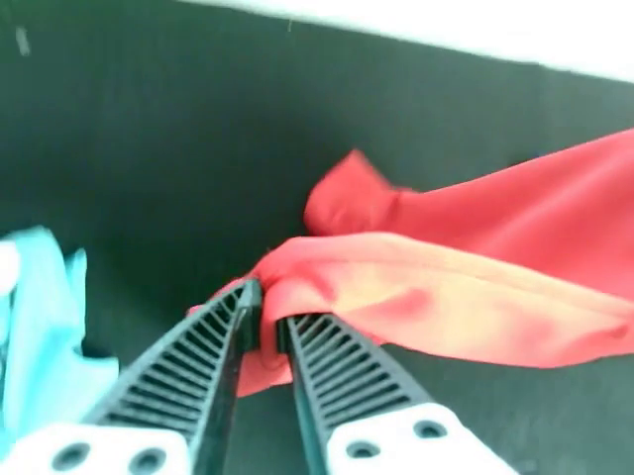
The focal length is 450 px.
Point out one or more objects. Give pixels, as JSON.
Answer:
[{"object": "red shirt", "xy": [446, 287]}, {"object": "light blue shirt", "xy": [41, 327]}]

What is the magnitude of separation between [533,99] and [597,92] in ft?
0.17

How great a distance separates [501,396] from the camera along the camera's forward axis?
0.31 meters

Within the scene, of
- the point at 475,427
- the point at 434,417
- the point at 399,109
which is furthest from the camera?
the point at 399,109

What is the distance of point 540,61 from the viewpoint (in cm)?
41.7

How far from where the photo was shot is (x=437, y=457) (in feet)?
0.23

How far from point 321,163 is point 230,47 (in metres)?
0.13

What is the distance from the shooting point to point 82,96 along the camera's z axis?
0.37 meters

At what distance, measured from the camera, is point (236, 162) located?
395 mm

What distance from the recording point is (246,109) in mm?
404

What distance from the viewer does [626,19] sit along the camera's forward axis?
416mm

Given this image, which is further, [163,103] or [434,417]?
[163,103]

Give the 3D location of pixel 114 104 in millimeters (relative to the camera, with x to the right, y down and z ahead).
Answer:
(-160, -106, 378)

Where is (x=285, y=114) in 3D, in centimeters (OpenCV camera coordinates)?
(-1.9, -10.8, 41.3)

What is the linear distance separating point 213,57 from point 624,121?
35.2cm

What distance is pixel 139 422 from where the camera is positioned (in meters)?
0.08

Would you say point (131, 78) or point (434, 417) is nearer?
point (434, 417)

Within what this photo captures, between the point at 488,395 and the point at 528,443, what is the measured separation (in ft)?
0.12
